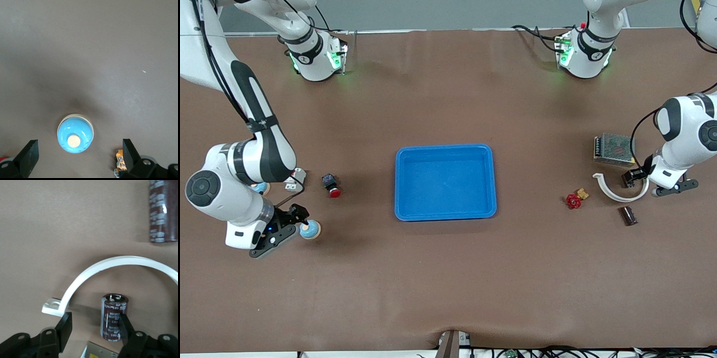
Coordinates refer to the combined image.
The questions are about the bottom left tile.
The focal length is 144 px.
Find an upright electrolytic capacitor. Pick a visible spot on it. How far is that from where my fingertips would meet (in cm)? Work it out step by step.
Where the fingertips would meet: at (95, 324), depth ≈ 16.4 cm
Upright electrolytic capacitor: at (113, 317), depth ≈ 15.2 cm
Ahead = object depth - fingertip depth = 15.2 - 16.4 = -1.2 cm
Right of the fingertips ≈ 2.0 cm
Down from the fingertips ≈ -1.2 cm
Distance = √(ahead² + right² + down²) = √((-1.2)² + 2.0² + (-1.2)²) = 2.6 cm
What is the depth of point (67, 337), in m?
0.14
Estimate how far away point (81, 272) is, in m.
0.17
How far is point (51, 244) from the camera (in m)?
0.17
